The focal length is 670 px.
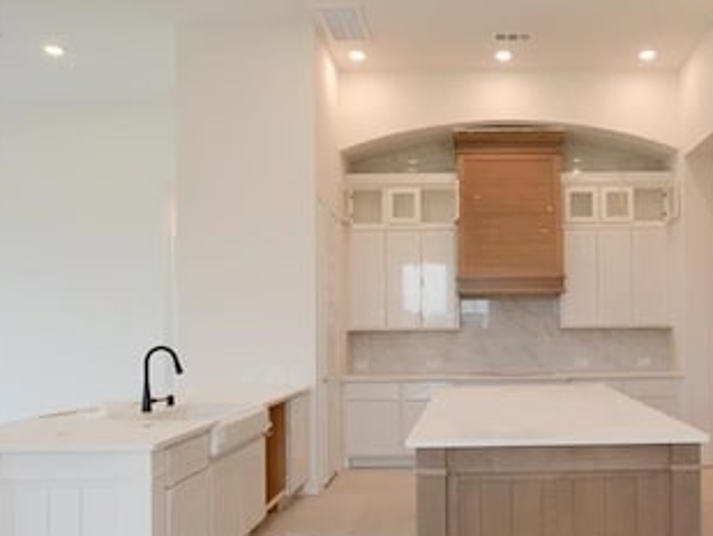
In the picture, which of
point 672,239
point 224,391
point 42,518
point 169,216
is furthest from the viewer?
point 169,216

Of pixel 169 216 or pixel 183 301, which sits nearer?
pixel 183 301

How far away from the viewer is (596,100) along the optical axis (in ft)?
18.7

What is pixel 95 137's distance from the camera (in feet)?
23.5

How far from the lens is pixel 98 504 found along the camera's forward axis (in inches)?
105

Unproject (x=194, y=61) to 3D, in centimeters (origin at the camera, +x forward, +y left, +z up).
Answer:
(535, 109, 147)

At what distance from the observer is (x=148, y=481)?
2.63 meters

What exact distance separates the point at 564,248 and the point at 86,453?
4.33 m

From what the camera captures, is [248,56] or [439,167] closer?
[248,56]

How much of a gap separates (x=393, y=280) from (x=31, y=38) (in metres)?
3.24

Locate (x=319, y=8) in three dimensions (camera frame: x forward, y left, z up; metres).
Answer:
(4.93, 0.19, 1.77)

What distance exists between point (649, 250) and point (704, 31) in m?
1.88

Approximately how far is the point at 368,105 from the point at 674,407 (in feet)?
12.3

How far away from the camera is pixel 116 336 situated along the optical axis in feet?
22.8

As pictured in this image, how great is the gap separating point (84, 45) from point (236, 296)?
2.32 meters

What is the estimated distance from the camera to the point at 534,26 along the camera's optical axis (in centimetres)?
492

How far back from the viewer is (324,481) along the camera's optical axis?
5.17m

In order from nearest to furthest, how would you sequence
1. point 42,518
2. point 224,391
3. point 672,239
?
point 42,518 < point 224,391 < point 672,239

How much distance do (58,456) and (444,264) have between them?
392 cm

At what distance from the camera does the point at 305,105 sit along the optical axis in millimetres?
5171

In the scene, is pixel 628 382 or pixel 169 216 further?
pixel 169 216

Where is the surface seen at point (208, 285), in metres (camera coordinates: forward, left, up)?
(5.19, 1.00, -0.14)

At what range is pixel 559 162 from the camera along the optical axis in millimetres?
5818
